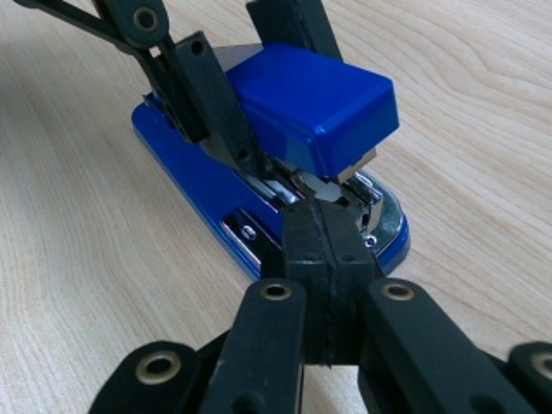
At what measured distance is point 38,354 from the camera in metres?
0.13

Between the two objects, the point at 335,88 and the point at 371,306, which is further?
the point at 335,88

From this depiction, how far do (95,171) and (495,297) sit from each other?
0.17m

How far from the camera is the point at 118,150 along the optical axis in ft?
0.59

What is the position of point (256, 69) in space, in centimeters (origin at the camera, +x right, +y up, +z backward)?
(-0.5, 3.5, -9.5)

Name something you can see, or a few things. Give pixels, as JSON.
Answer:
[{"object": "metal staple channel", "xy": [347, 185]}]

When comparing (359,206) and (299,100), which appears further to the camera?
(359,206)

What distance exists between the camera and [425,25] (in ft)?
0.70

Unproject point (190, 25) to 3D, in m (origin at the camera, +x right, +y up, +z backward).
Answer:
(-0.054, 0.115, -0.236)

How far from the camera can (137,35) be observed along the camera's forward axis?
3.08 inches

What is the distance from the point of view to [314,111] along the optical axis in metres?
0.08

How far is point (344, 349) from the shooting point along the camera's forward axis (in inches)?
2.68

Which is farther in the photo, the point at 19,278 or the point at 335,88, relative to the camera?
the point at 19,278

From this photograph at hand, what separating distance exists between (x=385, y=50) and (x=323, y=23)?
0.401 feet

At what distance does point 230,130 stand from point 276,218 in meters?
0.05

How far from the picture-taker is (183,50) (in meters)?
0.08

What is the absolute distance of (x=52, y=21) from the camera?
0.25 metres

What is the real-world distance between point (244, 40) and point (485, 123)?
0.458 ft
